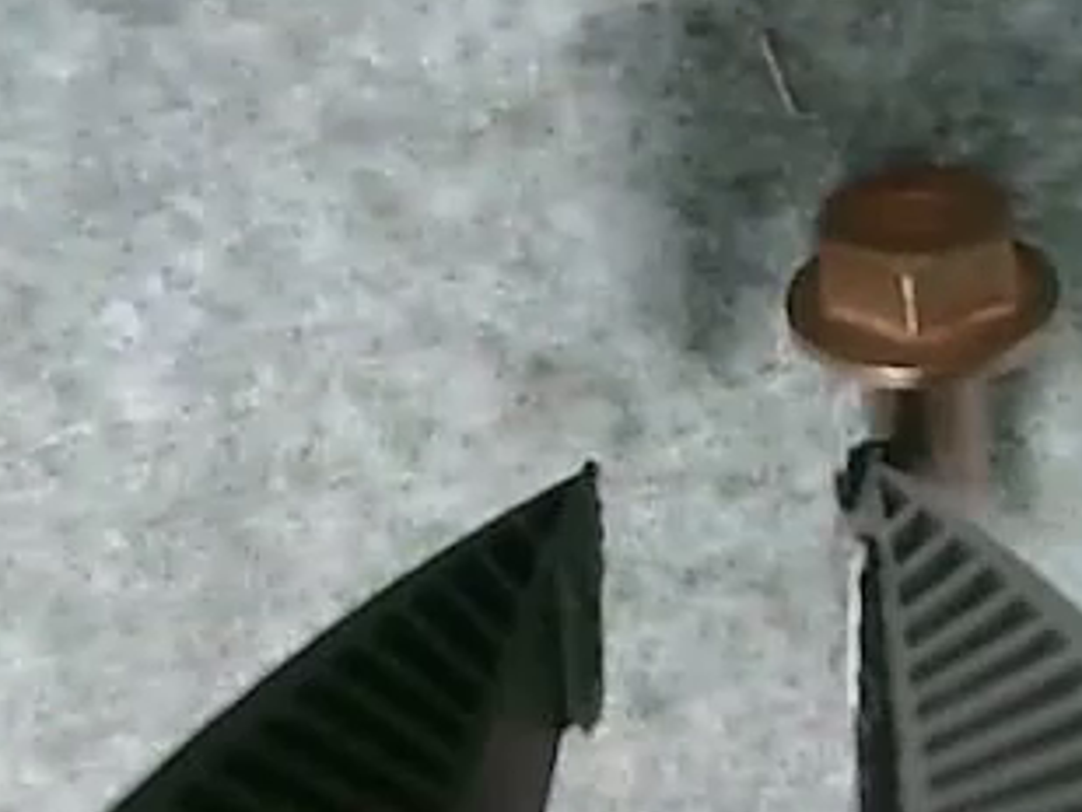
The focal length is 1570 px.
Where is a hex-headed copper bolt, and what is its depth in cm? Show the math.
Pixel: (919, 295)
Edge pixels: (805, 266), (1024, 351)
Size in pixels = √((1024 − 805)² + (351 − 266)²) = 235 px
True size ≈ 1.8 cm
Distance from the camera = focal length × true size ÷ size in pixels = 1570 × 1.8 ÷ 235 = 12.0 cm
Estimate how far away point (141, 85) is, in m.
0.119
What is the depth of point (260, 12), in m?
0.117
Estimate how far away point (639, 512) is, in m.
0.137
